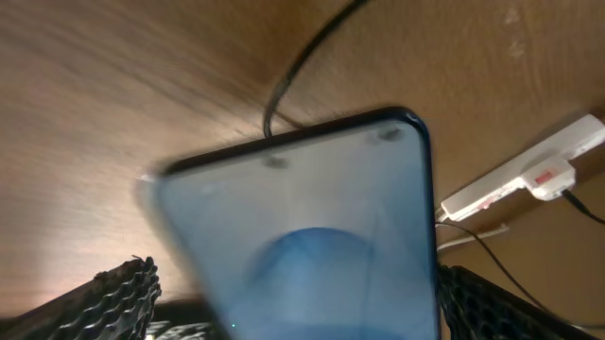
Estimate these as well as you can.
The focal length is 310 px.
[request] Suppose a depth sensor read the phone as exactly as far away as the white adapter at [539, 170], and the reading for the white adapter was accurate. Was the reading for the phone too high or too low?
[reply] Too high.
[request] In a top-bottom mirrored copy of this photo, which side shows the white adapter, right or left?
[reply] Right.
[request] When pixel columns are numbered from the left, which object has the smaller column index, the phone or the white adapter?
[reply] The phone.
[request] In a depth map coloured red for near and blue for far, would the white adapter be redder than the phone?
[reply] No.
